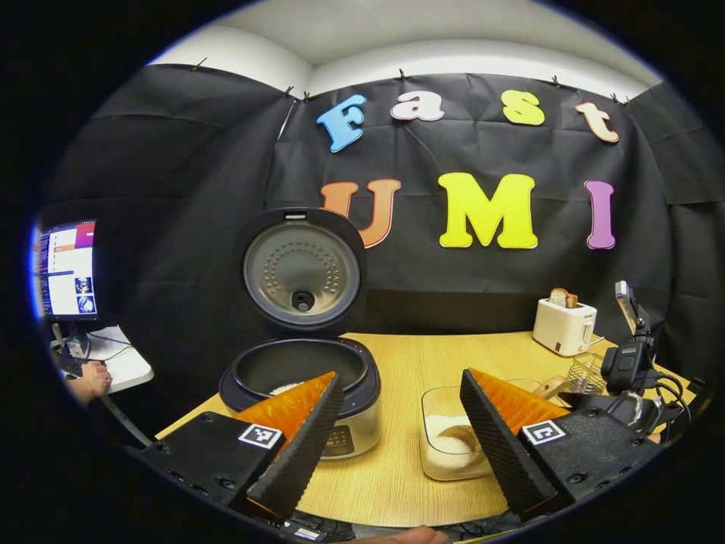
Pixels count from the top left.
[INFO] the tabletop at <405, 363> / point <327, 245> distance: 404 mm
[INFO] depth reading for point <542, 315>: 551 mm
[INFO] lens-to-tabletop at <405, 363> distance: 564 mm
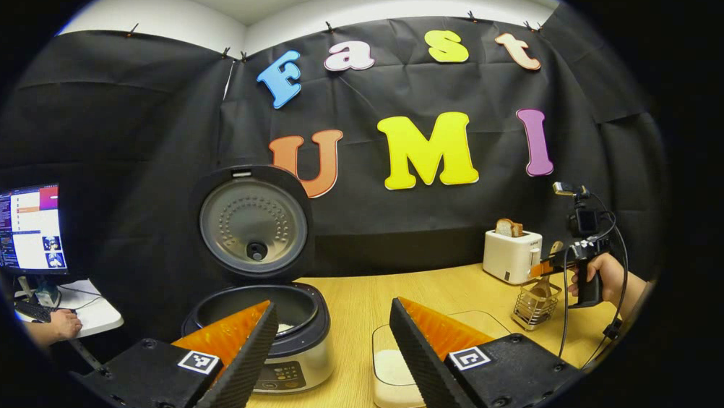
[INFO] the rice cooker at <298, 349> / point <246, 118> distance: 1010 mm
[INFO] depth reading for the rice cooker at <298, 349>: 192 mm
[INFO] lens-to-point <254, 120> distance: 863 mm
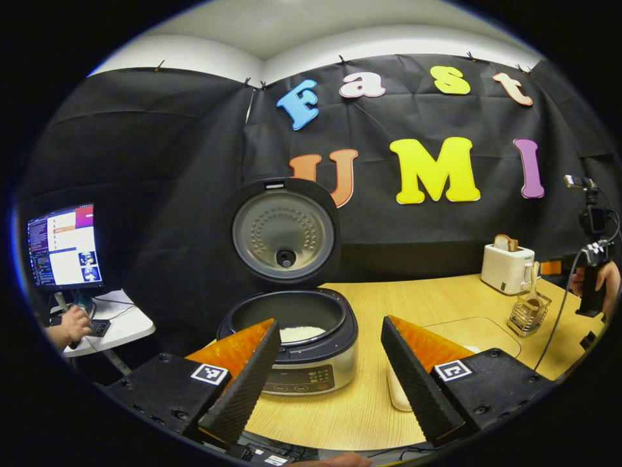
[INFO] point <325, 287> / point <343, 258> distance: 148 mm
[INFO] depth reading for the wooden table at <438, 301>: 488 mm
[INFO] lens-to-point <343, 258> distance: 803 mm
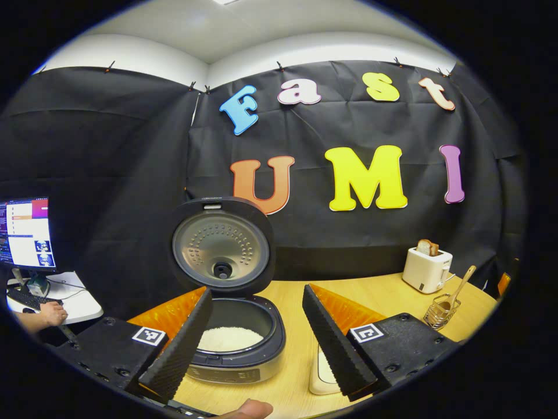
[INFO] point <117, 156> / point <102, 237> distance: 423 mm
[INFO] depth reading for point <397, 106>: 574 mm
[INFO] lens-to-point <300, 343> distance: 322 mm
